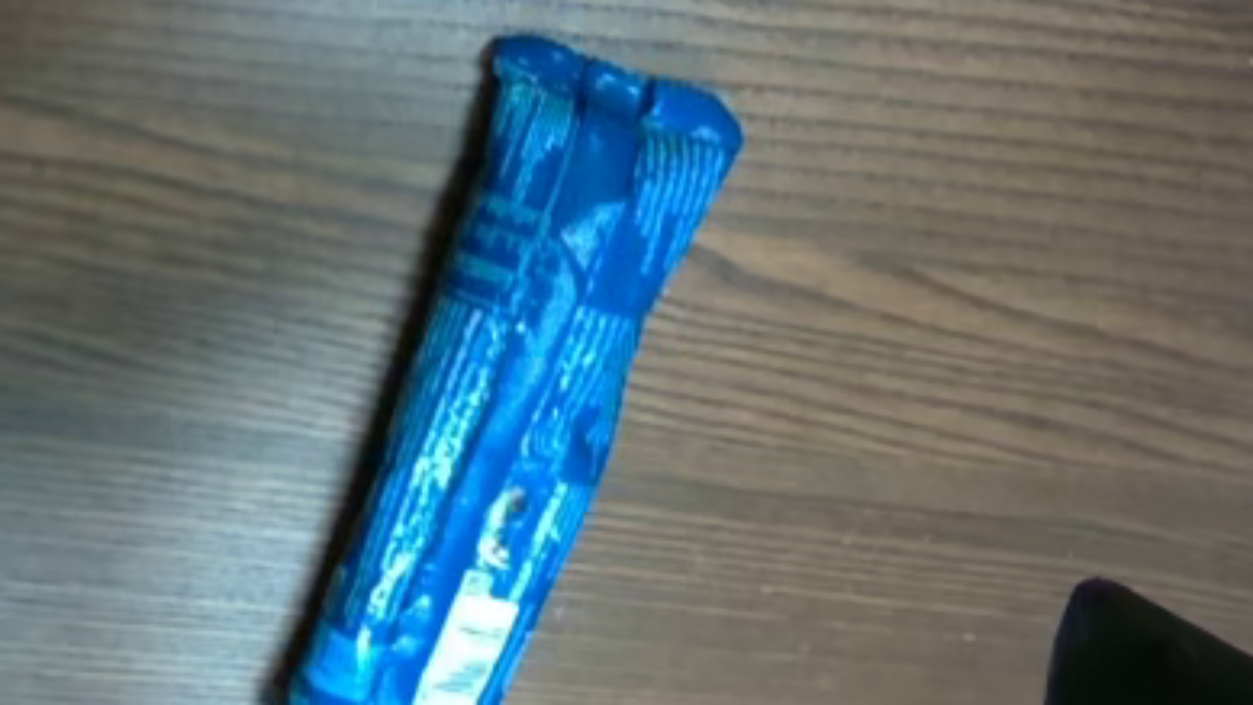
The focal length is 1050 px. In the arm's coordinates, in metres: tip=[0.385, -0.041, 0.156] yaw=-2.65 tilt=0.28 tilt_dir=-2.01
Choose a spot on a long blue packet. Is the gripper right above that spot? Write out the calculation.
Long blue packet: pixel (613, 140)
Spot straight below the gripper: (325, 218)
Error right in the image ~ 0.063 m
Error up in the image ~ 0.021 m
Image right, in the arm's axes = (cos(yaw), sin(yaw)) = (cos(-2.65), sin(-2.65)) = (-0.882, -0.472)
Image up, in the arm's axes = (-sin(yaw), cos(yaw)) = (0.472, -0.882)
Move = error right * image right + error up * image up = 0.063 * (-0.882, -0.472) + 0.021 * (0.472, -0.882) = (-0.046, -0.048) m
Goal = tip + move = (0.385, -0.041) + (-0.046, -0.048) = (0.339, -0.089) m
Distance to move = sqrt((-0.046)**2 + (-0.048)**2) = 0.066 m
Lined up (within 0.02 m)? 0.066 >= 0.02, so no
